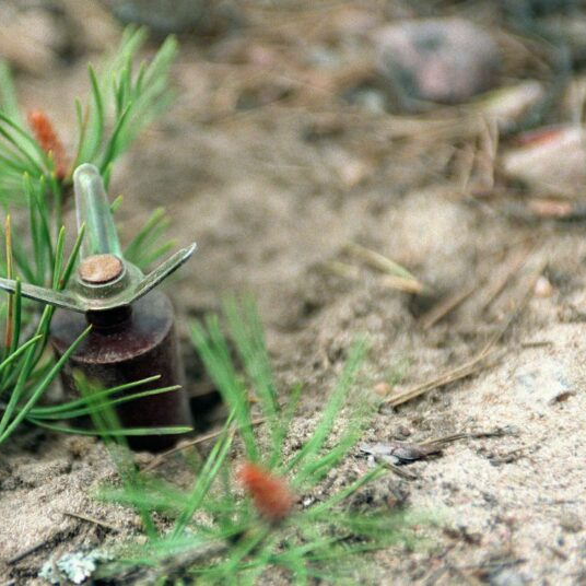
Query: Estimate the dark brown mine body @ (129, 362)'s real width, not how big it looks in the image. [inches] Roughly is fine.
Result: 2 in
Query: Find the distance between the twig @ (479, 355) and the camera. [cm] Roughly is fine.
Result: 55 cm
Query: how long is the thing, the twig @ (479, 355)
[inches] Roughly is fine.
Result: 3 in
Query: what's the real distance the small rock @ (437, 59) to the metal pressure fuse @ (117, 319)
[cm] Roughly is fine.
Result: 34 cm
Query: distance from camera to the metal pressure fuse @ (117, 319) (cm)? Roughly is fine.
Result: 50 cm
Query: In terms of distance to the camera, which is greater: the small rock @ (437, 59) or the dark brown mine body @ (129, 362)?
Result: the small rock
